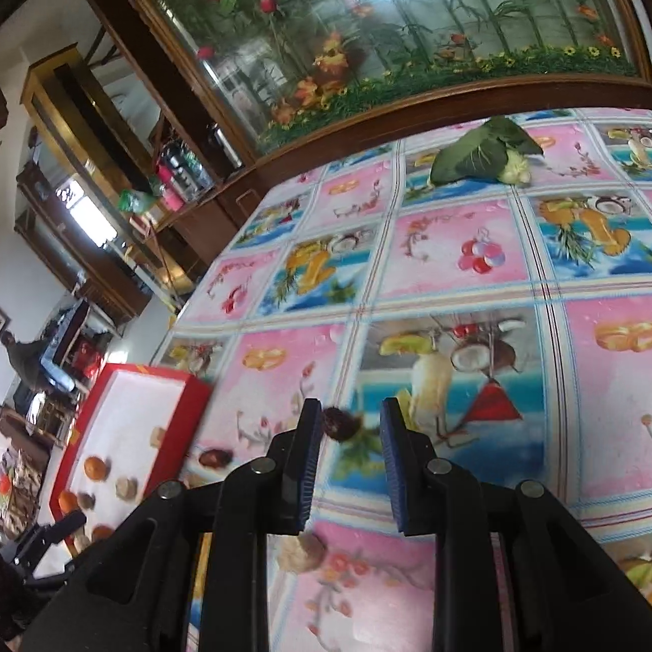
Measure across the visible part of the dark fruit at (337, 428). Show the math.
Real size ≈ 2.0 cm
Endpoints: (332, 439), (346, 410)
Apparent size = √((346 − 332)² + (439 − 410)²) = 32 px
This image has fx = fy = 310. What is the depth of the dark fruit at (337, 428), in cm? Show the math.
Depth = focal length × real size ÷ apparent size = 310 × 2.0 ÷ 32 = 19.4 cm
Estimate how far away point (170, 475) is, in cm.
21.9
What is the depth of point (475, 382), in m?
0.17
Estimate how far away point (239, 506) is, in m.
0.06
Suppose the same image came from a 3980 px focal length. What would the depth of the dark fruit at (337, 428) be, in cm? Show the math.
Depth = focal length × real size ÷ apparent size = 3980 × 2.0 ÷ 32 = 248.8 cm
